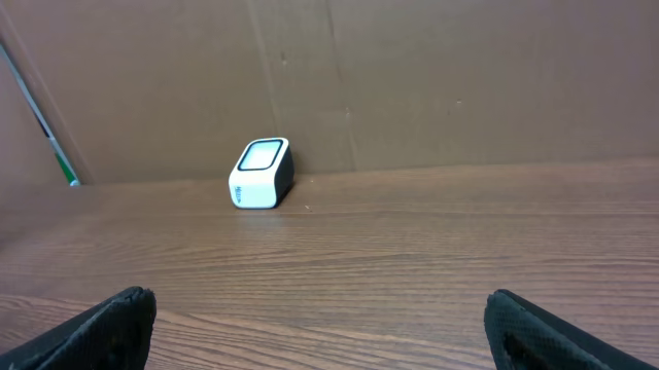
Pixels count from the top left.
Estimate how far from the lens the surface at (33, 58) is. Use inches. Roughly 31.2 inches.
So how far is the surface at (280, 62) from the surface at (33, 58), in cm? The distance is about 65.0 centimeters.
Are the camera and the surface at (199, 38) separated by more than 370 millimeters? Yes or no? Yes
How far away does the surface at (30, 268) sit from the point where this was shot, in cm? The camera is 53.3 centimeters from the surface at (30, 268).
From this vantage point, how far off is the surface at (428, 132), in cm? The surface at (428, 132) sits about 58.2 centimeters away.
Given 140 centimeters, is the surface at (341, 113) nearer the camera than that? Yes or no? Yes
